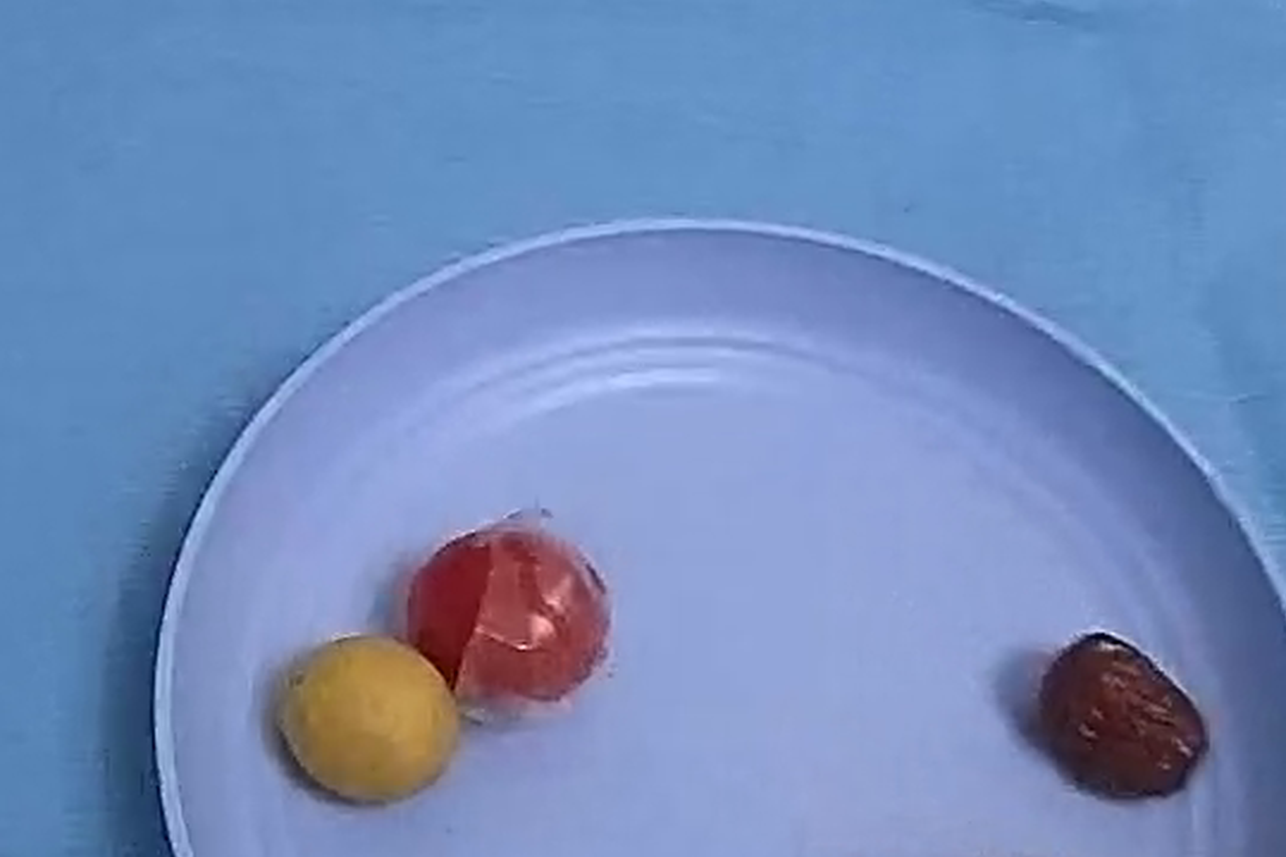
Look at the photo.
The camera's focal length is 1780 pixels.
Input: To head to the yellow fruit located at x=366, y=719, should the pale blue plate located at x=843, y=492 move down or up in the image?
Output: Down.
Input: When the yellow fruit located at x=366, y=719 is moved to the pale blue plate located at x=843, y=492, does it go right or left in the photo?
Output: Right.
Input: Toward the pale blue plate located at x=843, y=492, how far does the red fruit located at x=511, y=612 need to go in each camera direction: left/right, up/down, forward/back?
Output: Right 0.061 m, up 0.022 m and forward 0.039 m.
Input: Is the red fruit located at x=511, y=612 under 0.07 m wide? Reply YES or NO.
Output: YES.
